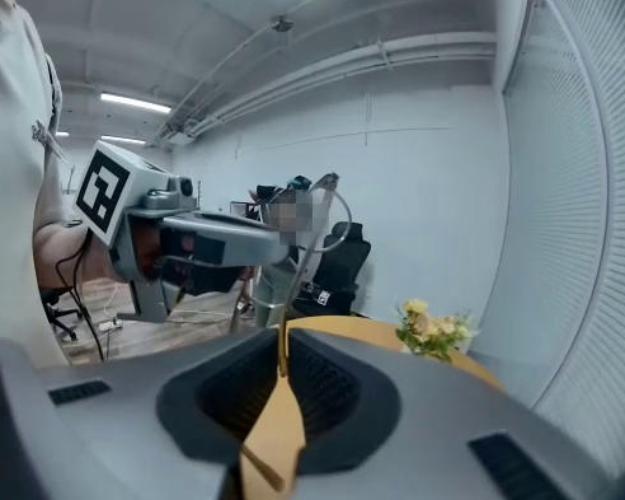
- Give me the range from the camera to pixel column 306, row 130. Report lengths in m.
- 2.42 m.
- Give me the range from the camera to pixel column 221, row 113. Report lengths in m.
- 2.71 m.
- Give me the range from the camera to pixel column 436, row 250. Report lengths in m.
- 1.72 m.
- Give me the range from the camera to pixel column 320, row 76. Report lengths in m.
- 1.70 m.
